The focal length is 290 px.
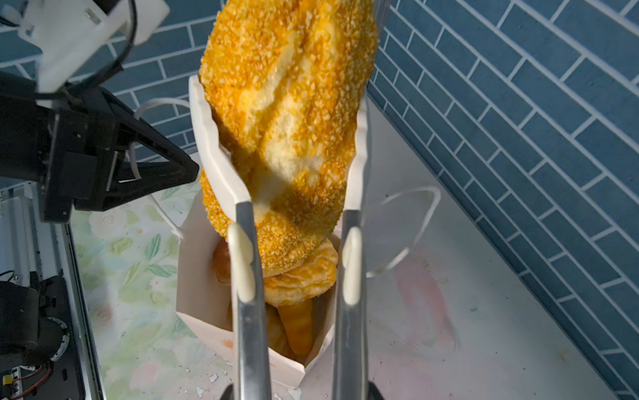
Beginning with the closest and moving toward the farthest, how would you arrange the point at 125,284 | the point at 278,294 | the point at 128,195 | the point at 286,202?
1. the point at 286,202
2. the point at 128,195
3. the point at 278,294
4. the point at 125,284

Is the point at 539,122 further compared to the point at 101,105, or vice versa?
the point at 539,122

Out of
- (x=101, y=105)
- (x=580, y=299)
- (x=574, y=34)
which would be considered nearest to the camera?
(x=101, y=105)

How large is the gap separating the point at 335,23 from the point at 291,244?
9.3 centimetres

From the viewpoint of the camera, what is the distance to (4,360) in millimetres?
304

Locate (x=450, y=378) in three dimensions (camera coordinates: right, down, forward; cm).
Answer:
(20.6, 26.7, 46.7)

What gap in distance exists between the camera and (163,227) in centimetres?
52.6

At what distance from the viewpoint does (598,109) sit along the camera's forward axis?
0.429 meters

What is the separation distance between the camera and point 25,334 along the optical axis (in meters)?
0.314

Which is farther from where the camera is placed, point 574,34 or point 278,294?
point 574,34

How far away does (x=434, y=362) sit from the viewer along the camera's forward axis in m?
0.477

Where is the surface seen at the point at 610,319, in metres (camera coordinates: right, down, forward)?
(0.454, 0.176, 0.486)

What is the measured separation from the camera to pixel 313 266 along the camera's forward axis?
1.123 feet

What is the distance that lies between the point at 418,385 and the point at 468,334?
0.415 ft

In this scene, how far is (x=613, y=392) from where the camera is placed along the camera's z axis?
515mm

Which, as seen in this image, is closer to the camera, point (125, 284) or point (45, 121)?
point (45, 121)

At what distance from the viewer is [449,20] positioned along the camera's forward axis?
1.877ft

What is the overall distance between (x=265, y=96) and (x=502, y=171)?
56.9cm

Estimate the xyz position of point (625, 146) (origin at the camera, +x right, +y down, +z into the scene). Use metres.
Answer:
(0.384, -0.061, 0.415)

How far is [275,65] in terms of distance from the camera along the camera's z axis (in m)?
0.123

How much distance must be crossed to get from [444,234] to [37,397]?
0.717 m

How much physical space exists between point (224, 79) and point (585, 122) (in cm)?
51.0
